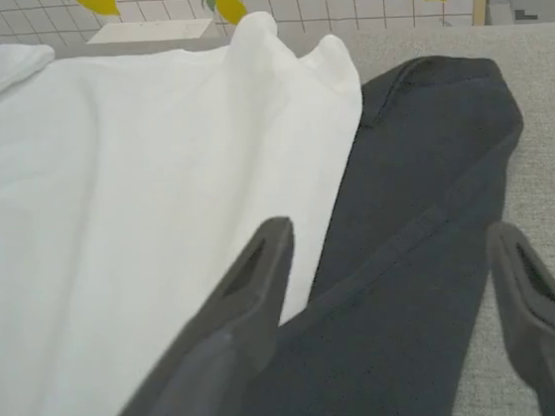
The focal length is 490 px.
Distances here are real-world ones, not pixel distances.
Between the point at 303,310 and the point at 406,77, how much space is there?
5.66 inches

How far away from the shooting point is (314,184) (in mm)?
209

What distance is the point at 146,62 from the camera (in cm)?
33.8

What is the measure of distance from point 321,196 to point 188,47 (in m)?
0.24

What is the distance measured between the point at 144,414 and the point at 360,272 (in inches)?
4.27

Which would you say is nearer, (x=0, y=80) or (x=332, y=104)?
(x=332, y=104)

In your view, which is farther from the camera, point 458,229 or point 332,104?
point 332,104

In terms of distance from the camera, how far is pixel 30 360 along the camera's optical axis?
7.58 inches

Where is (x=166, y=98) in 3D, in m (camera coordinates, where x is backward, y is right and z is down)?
(-0.298, -0.063, -0.064)

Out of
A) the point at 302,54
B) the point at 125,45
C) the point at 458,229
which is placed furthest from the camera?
the point at 125,45

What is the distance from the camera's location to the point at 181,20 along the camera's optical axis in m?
0.93

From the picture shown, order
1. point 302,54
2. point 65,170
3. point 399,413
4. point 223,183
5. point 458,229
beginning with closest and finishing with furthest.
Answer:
1. point 399,413
2. point 458,229
3. point 223,183
4. point 65,170
5. point 302,54

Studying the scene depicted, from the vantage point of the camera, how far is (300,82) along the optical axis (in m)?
0.24

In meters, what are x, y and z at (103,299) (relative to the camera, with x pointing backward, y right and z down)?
(-0.203, -0.065, 0.035)

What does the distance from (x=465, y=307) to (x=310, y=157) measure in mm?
96

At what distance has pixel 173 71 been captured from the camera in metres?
0.32

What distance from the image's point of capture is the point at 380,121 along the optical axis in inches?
9.17

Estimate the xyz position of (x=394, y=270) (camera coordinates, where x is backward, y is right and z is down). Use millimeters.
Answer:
(-167, 41, 22)

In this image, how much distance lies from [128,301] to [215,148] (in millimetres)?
88

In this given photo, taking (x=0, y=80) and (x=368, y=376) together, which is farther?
(x=0, y=80)

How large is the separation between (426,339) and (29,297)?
0.16 metres

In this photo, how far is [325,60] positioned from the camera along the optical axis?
289mm

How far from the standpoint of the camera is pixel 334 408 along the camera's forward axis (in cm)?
14.0
